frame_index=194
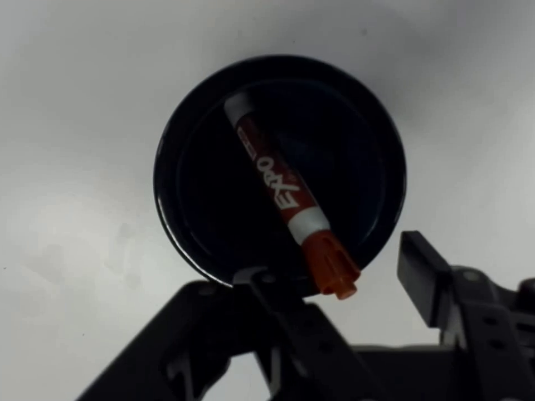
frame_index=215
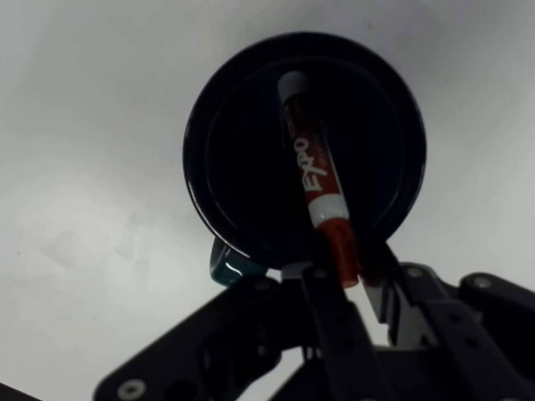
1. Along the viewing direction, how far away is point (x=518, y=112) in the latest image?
The camera is 26 centimeters from point (x=518, y=112) in the latest image.
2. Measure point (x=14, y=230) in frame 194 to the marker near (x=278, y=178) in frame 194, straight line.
Approximately 18 centimeters.
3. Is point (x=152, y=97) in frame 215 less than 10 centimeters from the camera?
No.
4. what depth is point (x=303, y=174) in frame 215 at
It's roughly 17 centimeters from the lens.
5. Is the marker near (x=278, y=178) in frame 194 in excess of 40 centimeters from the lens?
No.
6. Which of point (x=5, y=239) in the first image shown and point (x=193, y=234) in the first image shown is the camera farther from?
Point (x=5, y=239) in the first image shown is further.
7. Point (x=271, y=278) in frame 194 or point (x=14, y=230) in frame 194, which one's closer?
Point (x=271, y=278) in frame 194 is closest.
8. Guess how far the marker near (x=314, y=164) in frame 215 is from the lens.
The camera is 17 centimeters from the marker near (x=314, y=164) in frame 215.
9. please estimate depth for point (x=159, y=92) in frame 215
25 centimeters.
